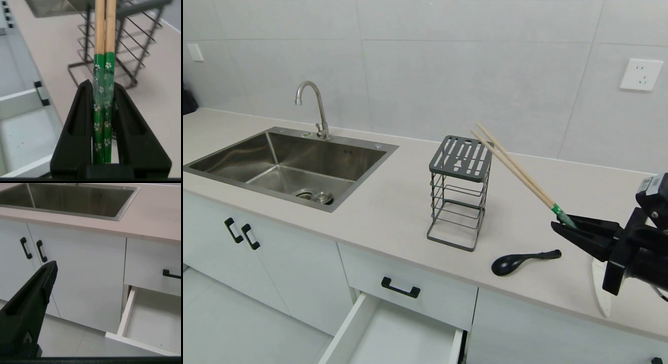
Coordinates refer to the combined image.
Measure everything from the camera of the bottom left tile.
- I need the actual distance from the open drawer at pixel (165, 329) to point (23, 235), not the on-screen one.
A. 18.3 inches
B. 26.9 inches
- B
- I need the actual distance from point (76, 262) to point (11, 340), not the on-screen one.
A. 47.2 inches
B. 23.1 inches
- B
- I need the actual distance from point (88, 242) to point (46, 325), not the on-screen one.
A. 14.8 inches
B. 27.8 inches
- B
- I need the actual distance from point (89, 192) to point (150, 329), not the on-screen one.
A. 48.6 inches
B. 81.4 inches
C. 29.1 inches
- C
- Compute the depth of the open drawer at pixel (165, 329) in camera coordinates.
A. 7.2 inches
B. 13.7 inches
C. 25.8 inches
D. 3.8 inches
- C
